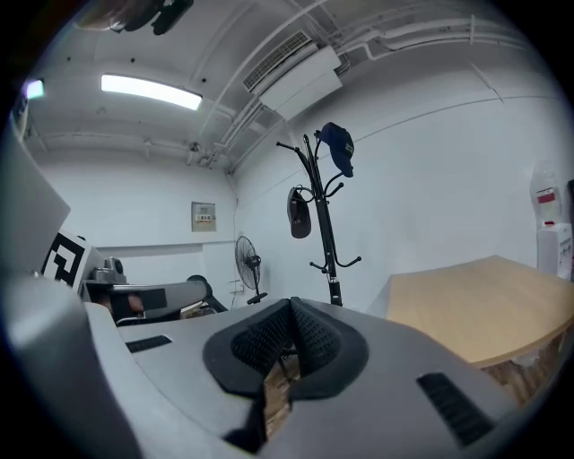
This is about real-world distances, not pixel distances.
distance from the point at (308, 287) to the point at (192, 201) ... 2.55m
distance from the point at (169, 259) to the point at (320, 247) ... 2.43m
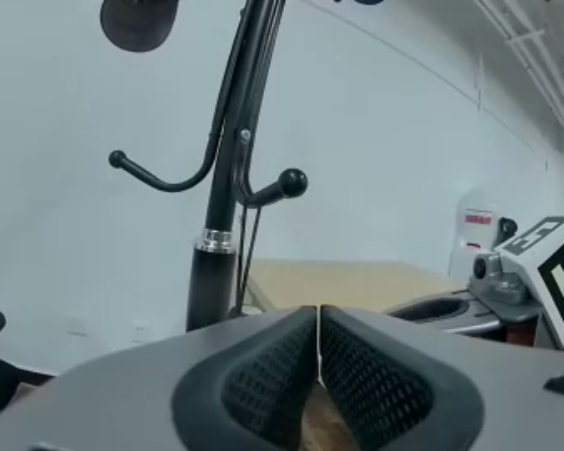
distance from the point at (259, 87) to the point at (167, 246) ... 0.96m
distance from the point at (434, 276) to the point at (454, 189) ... 0.94m
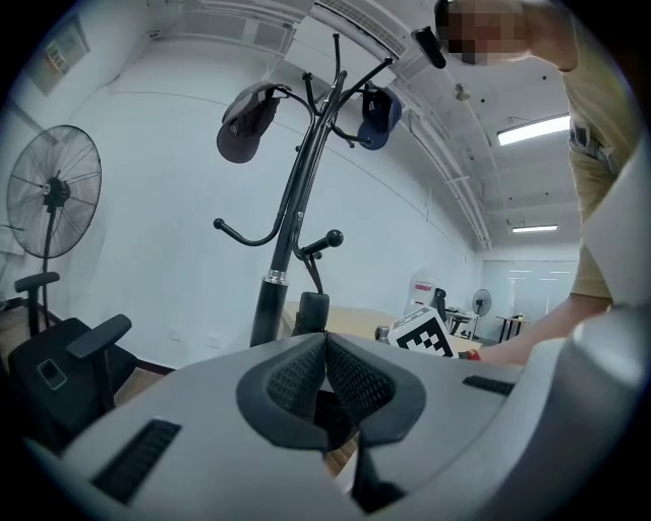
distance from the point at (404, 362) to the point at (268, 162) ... 1.36m
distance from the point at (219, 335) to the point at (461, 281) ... 4.89m
